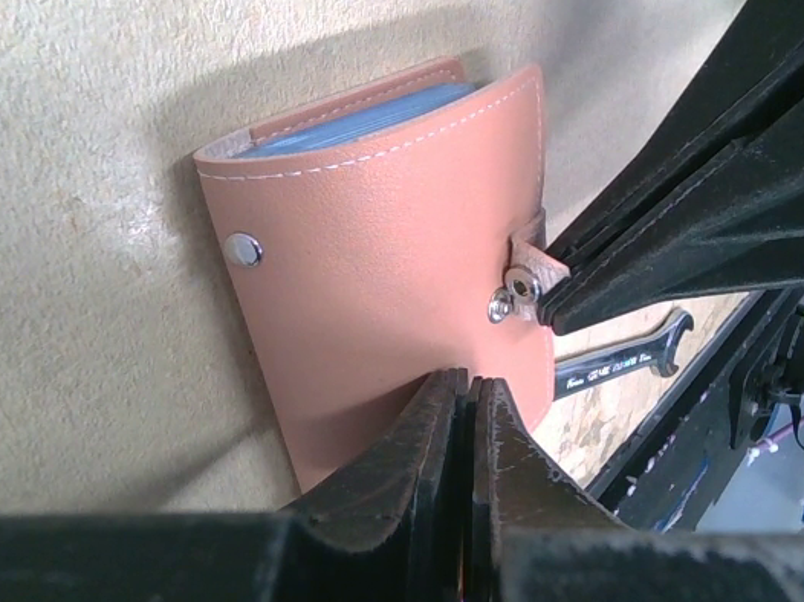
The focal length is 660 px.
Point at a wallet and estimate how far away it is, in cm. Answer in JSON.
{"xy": [373, 191], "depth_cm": 11.6}
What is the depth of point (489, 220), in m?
0.143
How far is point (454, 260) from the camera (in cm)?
13.7
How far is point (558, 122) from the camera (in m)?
0.203
